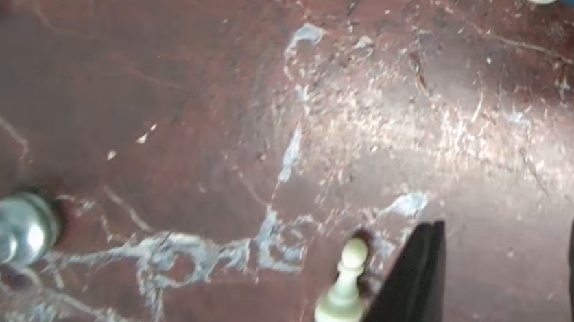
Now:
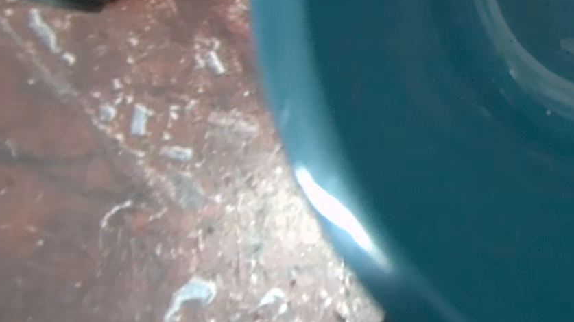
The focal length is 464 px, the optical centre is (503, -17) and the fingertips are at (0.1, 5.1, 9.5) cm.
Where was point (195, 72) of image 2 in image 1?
out of view
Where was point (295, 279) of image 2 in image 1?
[380, 31]
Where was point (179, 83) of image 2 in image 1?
out of view
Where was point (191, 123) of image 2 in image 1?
out of view
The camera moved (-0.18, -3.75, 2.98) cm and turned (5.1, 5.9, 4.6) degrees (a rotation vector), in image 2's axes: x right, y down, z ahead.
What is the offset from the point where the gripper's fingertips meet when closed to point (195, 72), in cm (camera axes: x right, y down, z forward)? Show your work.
Match in image 1: out of view, so can't triangulate
Estimated depth ≈ 11.4 cm
Right of the camera = (x - centre x) × depth / focal length = (195 - 503) × 11.4 / 464 = -7.6 cm
Down from the camera = (y - centre y) × depth / focal length = (72 - (-17)) × 11.4 / 464 = 2.2 cm
Offset = (right, down, depth) - fingertips = (-7.6, 2.2, 11.4) - (0.1, 5.1, 9.5) = (-7.7, -2.9, 1.9) cm
If I closed now, would that point be between the fingertips? no
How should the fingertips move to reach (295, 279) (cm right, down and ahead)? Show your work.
Match in image 1: (380, 31)
Lens distortion: small
Corrected for the turn = (380, 31) rotated by (-5.1, -5.9, -4.6) degrees = (331, 88)
Shift in y = 88 - 279 = -191 px
Pixels from centre = 88 - (-17) = 105 px
Depth = (focal length × move down - pixels from centre × move ahead) / shift = (464 × (-3.75) - 105 × 2.98) / (-191) = (-1740 - 312.9) / (-191) = -2052.9 / (-191) = 10.7 cm
Right of the camera ≈ -4.8 cm
Down from the camera ≈ 6.4 cm
Offset = (right, down, depth) - fingertips = (-4.8, 6.4, 10.7) - (0.1, 5.1, 9.5) = (-4.9, 1.3, 1.2) cm
If I closed now, would that point be between the fingertips? maybe
